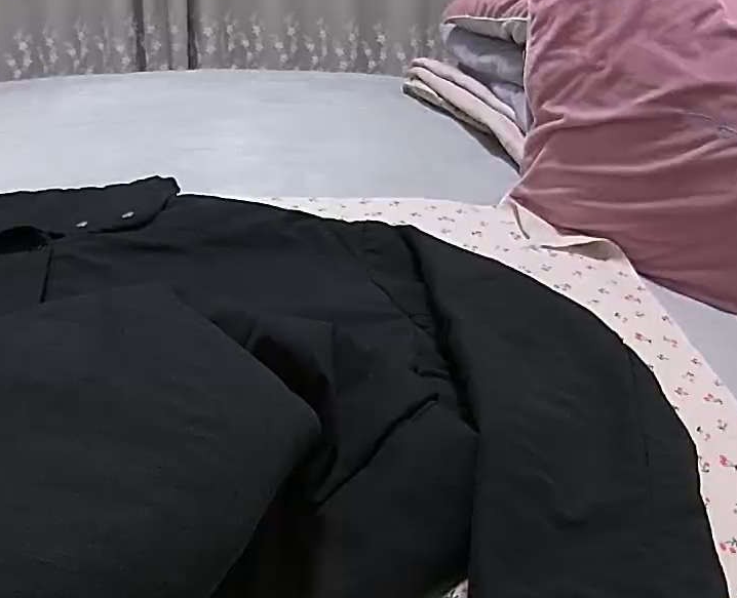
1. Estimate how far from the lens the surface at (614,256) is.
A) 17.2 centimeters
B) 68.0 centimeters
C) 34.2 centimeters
B
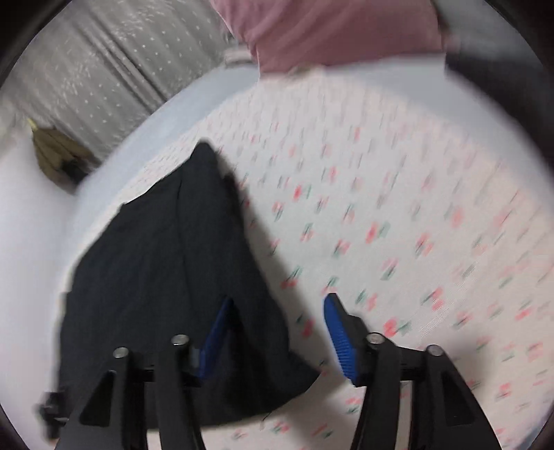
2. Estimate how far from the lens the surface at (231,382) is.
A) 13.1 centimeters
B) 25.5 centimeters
A
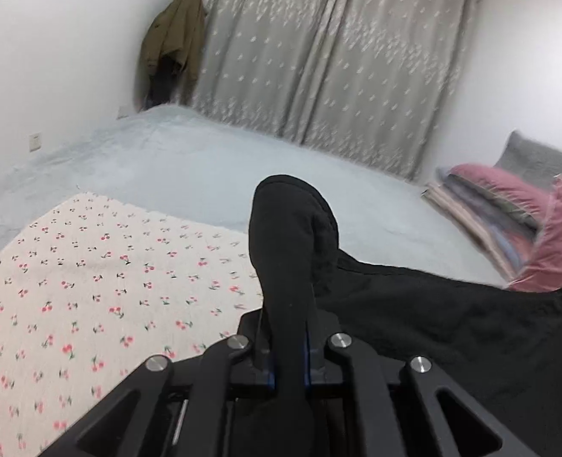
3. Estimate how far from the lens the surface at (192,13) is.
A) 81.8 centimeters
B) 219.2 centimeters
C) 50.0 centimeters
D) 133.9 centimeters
D
